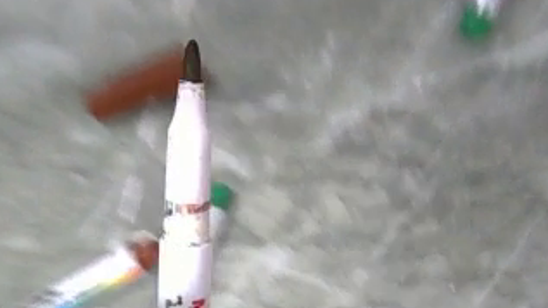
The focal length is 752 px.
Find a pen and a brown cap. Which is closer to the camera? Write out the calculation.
Pen: at (184, 206), depth ≈ 13.9 cm
Brown cap: at (141, 87), depth ≈ 25.4 cm
Depths: 13.9 < 25.4
Answer: pen
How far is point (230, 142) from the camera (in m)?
0.256
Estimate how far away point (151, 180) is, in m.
0.262
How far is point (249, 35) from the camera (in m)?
0.253
